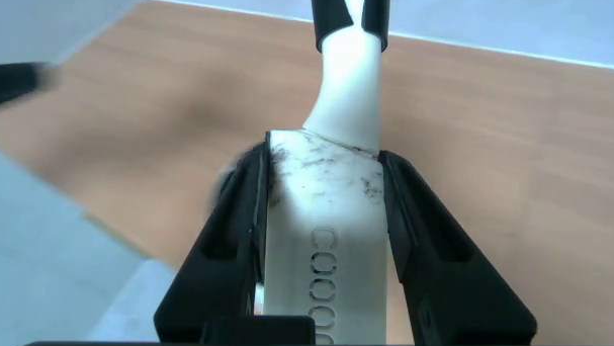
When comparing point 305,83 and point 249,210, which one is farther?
point 305,83

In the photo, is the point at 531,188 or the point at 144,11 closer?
the point at 531,188

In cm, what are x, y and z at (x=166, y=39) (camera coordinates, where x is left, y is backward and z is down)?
(37.9, -87.5, -35.8)

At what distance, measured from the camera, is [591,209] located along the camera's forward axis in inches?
16.54

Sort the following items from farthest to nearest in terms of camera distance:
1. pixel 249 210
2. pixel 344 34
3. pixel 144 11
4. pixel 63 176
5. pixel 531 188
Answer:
1. pixel 144 11
2. pixel 63 176
3. pixel 531 188
4. pixel 344 34
5. pixel 249 210

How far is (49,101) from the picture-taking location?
819mm

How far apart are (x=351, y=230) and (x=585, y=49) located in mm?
638

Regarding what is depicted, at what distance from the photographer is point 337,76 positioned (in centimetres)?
13.2

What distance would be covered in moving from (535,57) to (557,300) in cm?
42.1

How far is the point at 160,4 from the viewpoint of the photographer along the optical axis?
1.010 m

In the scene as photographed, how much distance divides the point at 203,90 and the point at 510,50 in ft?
1.965

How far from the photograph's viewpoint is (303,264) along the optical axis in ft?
0.392

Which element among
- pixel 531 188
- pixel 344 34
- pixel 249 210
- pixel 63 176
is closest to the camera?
pixel 249 210

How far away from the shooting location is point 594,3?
0.487 metres

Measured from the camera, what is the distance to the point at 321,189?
0.124 meters

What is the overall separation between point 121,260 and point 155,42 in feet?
2.948

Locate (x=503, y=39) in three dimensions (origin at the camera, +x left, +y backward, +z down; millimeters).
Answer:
(-346, -586, -235)

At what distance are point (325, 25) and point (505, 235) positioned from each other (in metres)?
0.398

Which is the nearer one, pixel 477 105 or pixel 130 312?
pixel 477 105

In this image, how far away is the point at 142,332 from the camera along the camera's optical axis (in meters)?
1.301

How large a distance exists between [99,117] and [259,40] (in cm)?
40.5

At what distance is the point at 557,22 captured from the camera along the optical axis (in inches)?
20.73

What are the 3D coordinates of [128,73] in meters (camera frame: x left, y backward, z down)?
(0.447, -0.814, -0.250)
